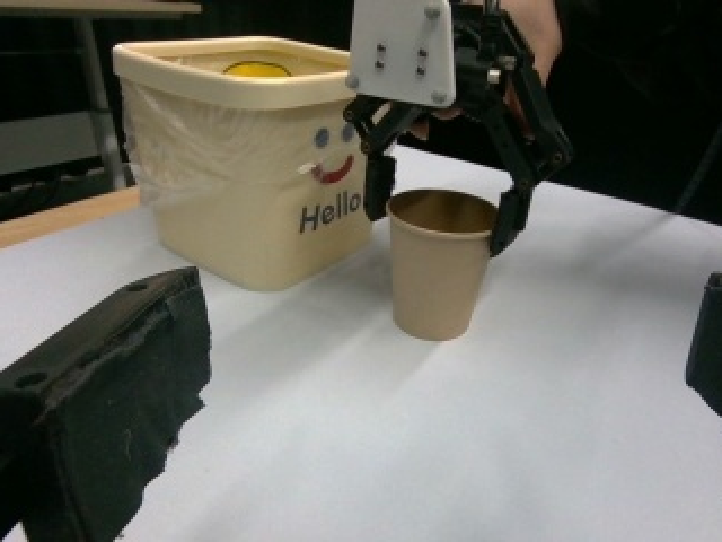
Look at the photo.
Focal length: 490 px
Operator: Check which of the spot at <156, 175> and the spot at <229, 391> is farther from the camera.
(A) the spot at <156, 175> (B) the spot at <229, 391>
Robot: A
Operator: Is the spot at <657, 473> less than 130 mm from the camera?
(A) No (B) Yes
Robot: A
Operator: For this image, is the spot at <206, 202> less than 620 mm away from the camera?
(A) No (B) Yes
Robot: B
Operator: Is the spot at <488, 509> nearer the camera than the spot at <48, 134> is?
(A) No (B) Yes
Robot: B
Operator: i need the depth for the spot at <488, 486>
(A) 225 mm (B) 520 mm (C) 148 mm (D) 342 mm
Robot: A
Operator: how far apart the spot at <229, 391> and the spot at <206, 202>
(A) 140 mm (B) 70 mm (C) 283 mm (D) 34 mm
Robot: A
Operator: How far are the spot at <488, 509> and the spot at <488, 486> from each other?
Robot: 12 mm
